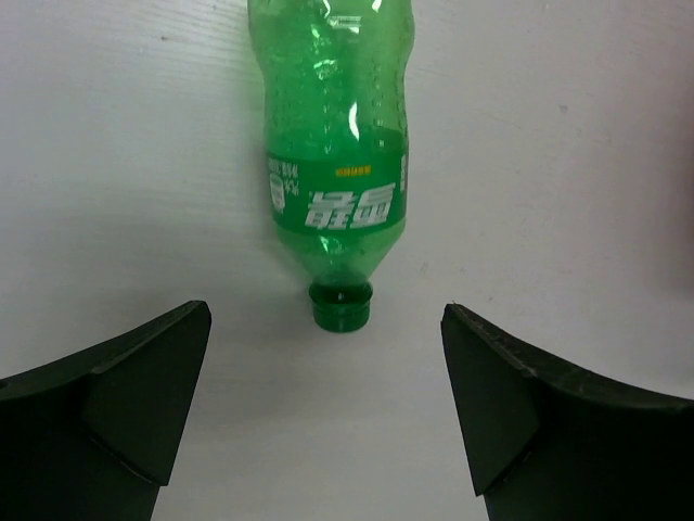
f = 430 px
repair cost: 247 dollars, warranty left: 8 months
From the camera, how far is point (470,418), in mm? Digits only. 119
Tell me the distance between the camera and the green bottle located at (336,163). [mm] Digits only. 159
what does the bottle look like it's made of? it looks like it's made of see-through plastic.
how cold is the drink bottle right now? can't tell from a photo
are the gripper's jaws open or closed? open
Which one's nearer, point (316,30) or point (311,308)? point (316,30)
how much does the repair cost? 247 dollars
